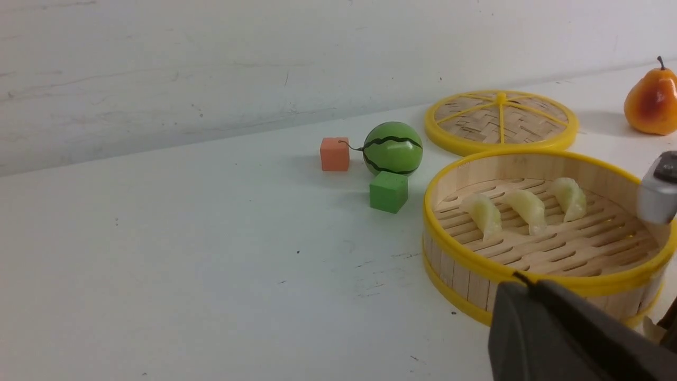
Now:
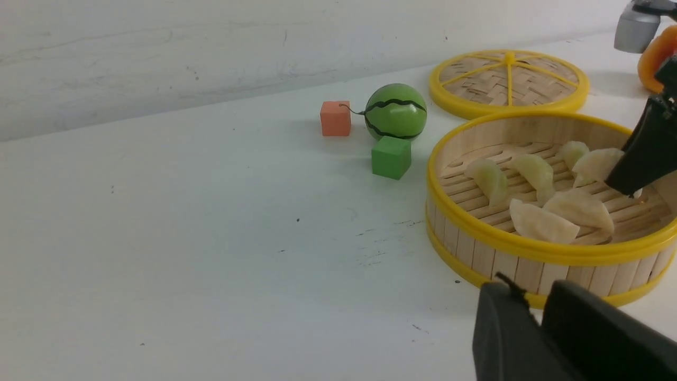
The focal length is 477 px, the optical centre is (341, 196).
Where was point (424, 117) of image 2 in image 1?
[420, 153]
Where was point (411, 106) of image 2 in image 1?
[408, 142]
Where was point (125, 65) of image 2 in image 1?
[132, 102]
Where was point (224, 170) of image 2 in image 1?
[226, 203]
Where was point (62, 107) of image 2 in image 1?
[69, 142]
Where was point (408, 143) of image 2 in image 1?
[405, 178]
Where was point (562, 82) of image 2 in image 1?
[552, 121]
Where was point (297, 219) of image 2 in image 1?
[297, 251]
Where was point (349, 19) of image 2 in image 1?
[348, 61]
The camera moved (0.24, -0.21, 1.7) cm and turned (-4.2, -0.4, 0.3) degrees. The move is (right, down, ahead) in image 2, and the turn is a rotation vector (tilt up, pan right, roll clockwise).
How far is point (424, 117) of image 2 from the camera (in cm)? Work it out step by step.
Match in image 1: (420, 153)
Lens distortion: small
Without the rotation = (420, 153) rotated by (4.2, 0.4, -0.3) degrees = (424, 117)
Disparity in x = 424 - 424 = 0 px, too small to triangulate
Estimated depth ≈ 57.9 cm
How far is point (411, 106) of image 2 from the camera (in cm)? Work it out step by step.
Match in image 1: (408, 142)
Lens distortion: small
Without the rotation = (408, 142) rotated by (4.2, 0.4, -0.3) degrees = (412, 106)
Disparity in x = 412 - 411 = 1 px, too small to triangulate
Estimated depth ≈ 56.2 cm
